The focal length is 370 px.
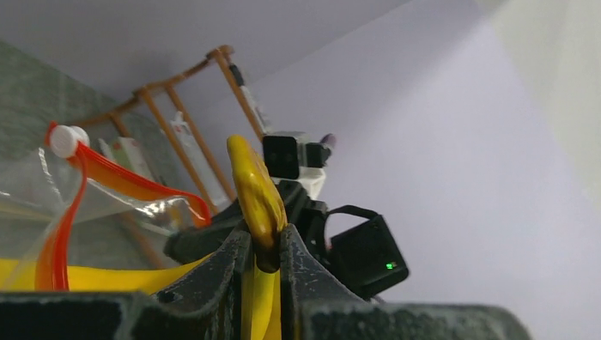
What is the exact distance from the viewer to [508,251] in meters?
0.86

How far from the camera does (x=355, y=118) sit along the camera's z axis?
0.95 metres

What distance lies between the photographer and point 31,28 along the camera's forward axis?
0.59 meters

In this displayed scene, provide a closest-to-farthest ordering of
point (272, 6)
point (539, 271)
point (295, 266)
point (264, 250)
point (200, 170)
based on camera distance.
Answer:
point (295, 266) → point (264, 250) → point (200, 170) → point (272, 6) → point (539, 271)

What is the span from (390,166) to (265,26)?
0.44 meters

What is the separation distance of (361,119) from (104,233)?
0.64 metres

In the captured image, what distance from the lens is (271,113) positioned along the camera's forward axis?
39.07 inches

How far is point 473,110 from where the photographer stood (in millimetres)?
908

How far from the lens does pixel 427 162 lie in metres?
0.91

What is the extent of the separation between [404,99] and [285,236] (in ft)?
2.88

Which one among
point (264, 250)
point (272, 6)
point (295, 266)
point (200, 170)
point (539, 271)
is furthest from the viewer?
point (539, 271)

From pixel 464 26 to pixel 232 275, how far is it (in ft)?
3.35

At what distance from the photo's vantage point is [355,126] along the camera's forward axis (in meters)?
0.94

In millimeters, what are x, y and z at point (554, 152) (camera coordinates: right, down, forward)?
(584, -40, 874)

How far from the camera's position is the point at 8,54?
57.8 centimetres

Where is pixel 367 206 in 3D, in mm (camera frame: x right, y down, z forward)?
(163, 90, 910)

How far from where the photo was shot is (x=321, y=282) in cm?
8.5

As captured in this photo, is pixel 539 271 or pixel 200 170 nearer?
pixel 200 170

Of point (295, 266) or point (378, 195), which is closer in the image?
point (295, 266)

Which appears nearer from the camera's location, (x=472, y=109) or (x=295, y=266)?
(x=295, y=266)

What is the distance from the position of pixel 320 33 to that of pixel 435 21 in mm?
292

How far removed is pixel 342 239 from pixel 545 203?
0.73 meters

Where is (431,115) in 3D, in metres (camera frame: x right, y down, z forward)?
(0.318, -0.132, 0.920)
